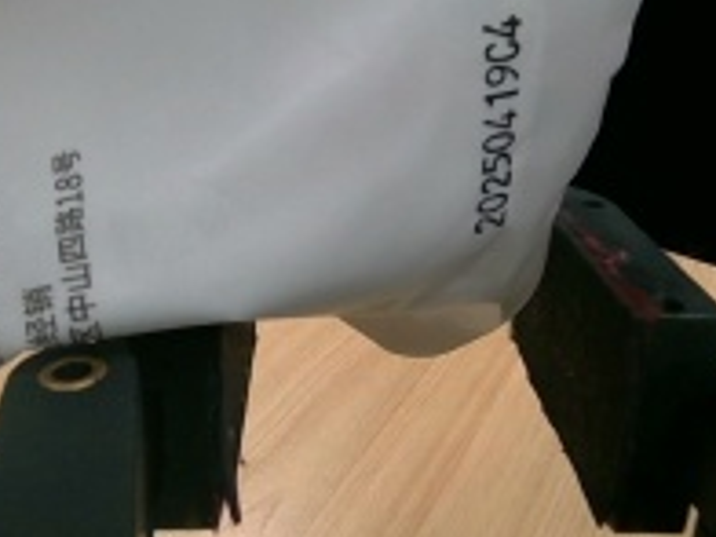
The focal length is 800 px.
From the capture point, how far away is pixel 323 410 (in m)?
0.277

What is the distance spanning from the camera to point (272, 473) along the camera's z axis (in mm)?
252

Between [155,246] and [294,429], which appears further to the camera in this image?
[294,429]

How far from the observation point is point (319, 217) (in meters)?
0.072

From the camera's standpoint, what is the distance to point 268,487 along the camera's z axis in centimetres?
24.8

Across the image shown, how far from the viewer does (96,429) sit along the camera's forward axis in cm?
6.4

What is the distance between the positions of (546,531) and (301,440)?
0.262 feet

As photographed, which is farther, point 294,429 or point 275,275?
point 294,429

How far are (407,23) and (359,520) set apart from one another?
19.8 cm

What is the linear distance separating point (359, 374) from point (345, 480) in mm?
51

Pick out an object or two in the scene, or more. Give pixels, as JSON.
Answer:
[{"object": "pouch", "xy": [85, 38]}, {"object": "date code", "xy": [498, 129]}]

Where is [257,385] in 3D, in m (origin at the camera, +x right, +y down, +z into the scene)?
(-0.036, 0.041, 0.285)

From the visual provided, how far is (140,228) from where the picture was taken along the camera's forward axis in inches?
2.80

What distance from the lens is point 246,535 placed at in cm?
23.2

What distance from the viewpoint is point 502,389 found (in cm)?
29.6

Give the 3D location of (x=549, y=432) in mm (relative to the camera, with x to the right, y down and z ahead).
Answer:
(65, 55, 279)

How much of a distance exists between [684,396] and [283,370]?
22.4cm
